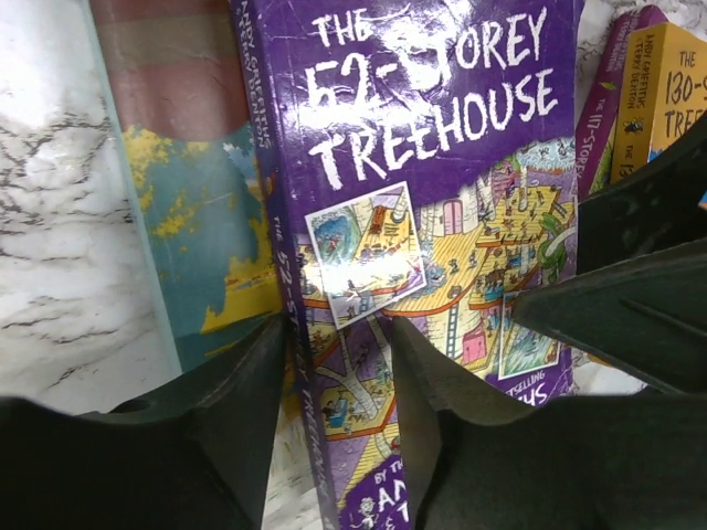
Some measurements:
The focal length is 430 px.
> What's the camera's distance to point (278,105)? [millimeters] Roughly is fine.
117 millimeters
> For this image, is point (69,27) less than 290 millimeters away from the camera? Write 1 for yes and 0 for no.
1
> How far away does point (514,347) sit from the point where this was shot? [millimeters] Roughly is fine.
181 millimeters
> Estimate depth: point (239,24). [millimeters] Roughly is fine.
120 millimeters
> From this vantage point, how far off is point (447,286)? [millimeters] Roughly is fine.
159 millimeters
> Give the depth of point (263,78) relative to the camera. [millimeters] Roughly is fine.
117 millimeters
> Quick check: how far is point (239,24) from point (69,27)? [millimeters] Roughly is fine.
51 millimeters
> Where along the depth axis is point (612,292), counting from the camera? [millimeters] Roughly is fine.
150 millimeters
